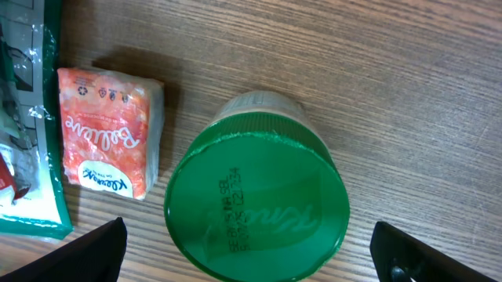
Prompt: Please report the distance between the fingertips and the green-lidded jar at [256, 210]. Measure in inches.
Response: 0.5

